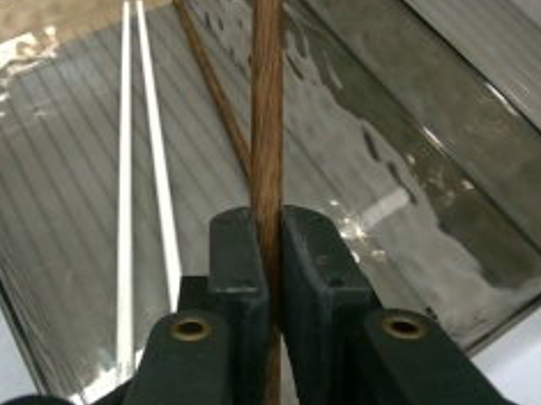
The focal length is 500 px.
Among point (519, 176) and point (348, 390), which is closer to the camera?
point (348, 390)

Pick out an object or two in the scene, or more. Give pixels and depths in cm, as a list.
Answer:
- long brown wooden chopstick (268, 111): 9.2 cm

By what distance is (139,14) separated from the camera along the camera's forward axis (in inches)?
11.50

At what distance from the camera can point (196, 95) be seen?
0.27m

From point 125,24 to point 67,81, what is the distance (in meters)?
0.05

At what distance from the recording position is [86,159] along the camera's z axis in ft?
0.80

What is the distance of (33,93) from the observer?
0.26 metres

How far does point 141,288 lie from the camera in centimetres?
21.7

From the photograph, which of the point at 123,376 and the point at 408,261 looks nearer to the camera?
the point at 123,376

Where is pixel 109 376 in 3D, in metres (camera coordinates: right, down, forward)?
(-0.066, 0.072, 0.199)

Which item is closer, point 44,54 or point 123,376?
point 123,376

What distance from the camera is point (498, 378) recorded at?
22.6cm

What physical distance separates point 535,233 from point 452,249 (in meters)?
0.04

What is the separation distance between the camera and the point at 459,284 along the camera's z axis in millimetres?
244

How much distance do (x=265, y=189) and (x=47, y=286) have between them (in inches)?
6.24

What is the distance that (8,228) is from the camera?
0.724 ft

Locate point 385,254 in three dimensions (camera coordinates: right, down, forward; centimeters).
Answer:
(5.4, 2.5, 24.4)

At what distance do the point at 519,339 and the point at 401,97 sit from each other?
0.404ft
